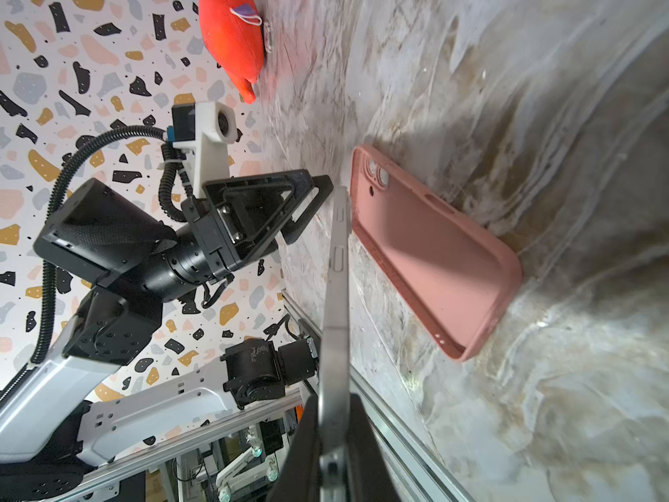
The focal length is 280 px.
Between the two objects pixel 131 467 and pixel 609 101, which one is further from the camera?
pixel 131 467

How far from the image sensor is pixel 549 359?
119mm

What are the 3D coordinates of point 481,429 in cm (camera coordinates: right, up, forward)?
(8.6, -9.7, 16.5)

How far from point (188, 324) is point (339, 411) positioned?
29.99 inches

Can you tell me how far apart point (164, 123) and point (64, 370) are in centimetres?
57.5

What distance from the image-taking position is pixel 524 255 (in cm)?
12.0

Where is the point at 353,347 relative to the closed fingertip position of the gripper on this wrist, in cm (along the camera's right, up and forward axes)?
(2.4, -5.8, 24.3)

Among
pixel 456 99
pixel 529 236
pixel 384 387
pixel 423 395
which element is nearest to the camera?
pixel 529 236

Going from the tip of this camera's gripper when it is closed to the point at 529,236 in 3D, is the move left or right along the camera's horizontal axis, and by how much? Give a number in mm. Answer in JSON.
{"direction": "right", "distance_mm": 82}

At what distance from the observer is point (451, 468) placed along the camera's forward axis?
0.651ft

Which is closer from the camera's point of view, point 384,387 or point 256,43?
point 384,387

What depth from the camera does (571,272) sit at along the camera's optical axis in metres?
0.10

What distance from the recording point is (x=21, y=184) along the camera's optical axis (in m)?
0.59

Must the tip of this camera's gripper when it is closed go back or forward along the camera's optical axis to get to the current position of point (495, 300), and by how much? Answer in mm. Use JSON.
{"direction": "forward", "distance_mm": 35}

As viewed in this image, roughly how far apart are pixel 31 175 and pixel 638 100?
90.6 cm

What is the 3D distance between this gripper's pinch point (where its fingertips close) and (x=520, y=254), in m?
0.10

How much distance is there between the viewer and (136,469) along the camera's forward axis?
64.7cm

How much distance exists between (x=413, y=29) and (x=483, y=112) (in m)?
0.07

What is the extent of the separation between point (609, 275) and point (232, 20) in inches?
19.92

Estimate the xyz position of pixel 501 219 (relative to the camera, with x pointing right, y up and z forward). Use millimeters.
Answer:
(76, 13, 127)

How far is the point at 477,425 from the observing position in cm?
16.7

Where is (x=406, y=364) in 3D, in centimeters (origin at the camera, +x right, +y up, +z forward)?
(5.9, -8.7, 23.0)

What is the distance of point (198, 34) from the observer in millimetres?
676

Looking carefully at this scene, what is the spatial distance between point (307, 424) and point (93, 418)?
47.1 centimetres

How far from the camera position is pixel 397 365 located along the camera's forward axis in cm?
24.6

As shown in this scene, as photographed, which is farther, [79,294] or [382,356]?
[79,294]

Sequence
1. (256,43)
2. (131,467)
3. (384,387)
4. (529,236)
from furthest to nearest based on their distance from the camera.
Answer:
(131,467), (256,43), (384,387), (529,236)
